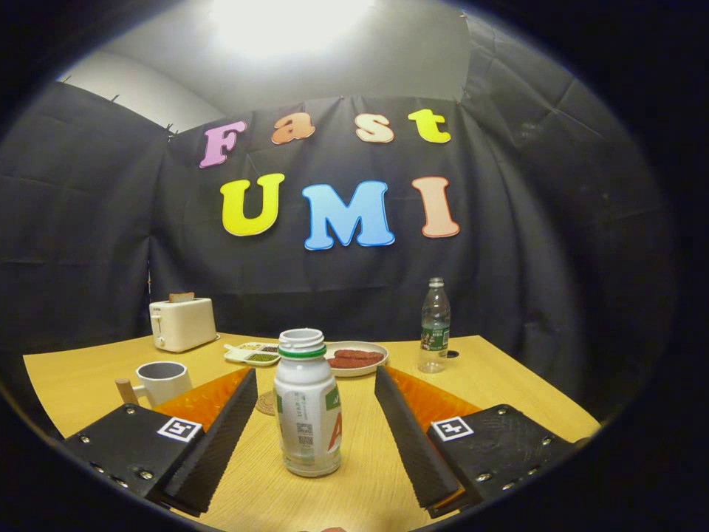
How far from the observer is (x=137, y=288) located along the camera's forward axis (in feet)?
2.667

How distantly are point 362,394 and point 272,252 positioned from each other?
69.4 cm

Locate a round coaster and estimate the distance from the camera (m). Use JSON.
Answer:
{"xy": [265, 403], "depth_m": 0.338}

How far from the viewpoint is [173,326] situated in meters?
0.544

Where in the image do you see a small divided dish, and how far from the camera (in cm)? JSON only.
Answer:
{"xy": [252, 353], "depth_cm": 58.1}

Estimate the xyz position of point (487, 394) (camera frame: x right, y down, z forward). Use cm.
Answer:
(24.5, 24.9, 32.0)

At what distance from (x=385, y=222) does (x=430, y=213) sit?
18.6 centimetres

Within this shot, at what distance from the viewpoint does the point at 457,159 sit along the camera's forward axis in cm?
88.5

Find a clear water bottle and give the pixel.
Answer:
(433,325)

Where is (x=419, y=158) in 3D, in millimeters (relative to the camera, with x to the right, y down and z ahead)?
(284, -510, 895)

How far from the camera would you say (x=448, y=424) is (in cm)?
7.0

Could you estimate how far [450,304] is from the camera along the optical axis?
850 mm

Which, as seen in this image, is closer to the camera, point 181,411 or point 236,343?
point 181,411

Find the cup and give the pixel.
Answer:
[159,381]

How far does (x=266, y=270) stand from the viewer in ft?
2.921

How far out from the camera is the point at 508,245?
32.59 inches

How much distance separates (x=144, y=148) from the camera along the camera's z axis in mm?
776

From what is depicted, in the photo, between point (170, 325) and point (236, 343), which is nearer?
point (170, 325)

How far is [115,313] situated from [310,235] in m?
1.001

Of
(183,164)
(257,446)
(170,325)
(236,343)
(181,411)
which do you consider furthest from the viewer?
(183,164)

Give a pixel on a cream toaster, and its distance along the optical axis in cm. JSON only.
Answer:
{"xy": [182, 324], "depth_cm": 57.8}

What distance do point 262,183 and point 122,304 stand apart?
3.040 feet
